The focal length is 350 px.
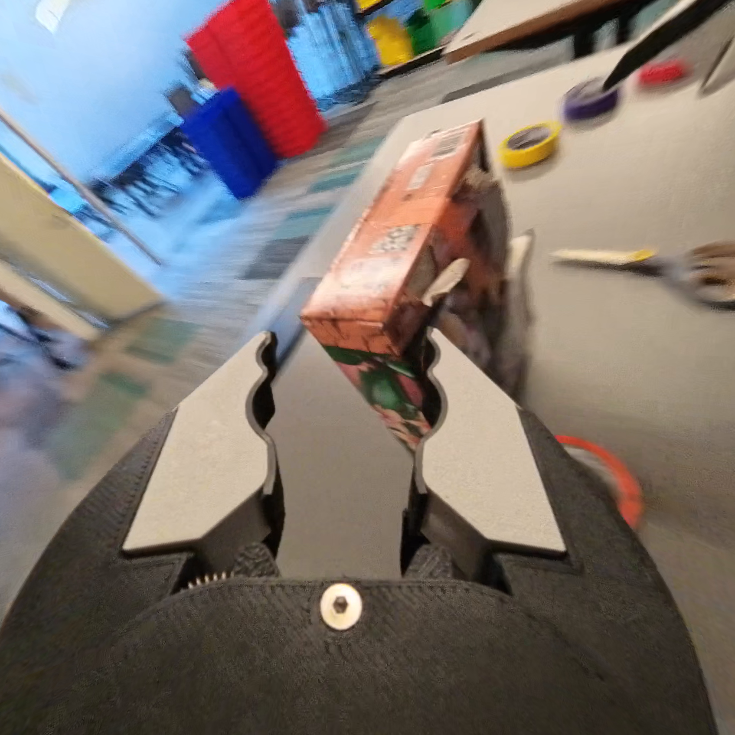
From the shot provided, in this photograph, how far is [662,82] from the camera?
627 millimetres

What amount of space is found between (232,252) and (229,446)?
3.428 m

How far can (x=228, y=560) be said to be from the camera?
67mm

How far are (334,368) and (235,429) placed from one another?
18.40 inches

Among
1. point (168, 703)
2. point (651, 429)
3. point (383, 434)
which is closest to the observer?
point (168, 703)

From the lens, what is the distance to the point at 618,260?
435 mm

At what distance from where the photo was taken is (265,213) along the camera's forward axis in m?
3.275

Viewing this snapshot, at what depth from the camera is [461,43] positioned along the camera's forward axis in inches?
44.26

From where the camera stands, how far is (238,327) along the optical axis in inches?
89.67

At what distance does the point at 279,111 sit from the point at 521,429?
451.2 cm

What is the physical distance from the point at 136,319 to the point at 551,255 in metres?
3.600

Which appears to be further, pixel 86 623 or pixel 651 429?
pixel 651 429

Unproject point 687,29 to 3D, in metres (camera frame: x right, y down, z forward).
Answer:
(0.205, -0.218, 0.233)

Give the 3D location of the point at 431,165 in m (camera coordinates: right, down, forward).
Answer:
(0.044, -0.141, 0.243)

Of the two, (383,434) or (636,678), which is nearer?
(636,678)

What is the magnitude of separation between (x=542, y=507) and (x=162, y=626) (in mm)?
66

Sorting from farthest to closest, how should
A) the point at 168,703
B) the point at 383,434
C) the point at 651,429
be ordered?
the point at 383,434 > the point at 651,429 > the point at 168,703

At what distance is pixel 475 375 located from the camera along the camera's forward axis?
107 millimetres

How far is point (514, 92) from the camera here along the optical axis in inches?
33.26

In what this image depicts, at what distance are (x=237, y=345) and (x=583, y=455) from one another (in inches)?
24.54

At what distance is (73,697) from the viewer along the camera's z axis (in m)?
0.041

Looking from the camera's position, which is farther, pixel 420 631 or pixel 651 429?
pixel 651 429

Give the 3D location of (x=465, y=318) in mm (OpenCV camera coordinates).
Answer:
(66, -34, 240)
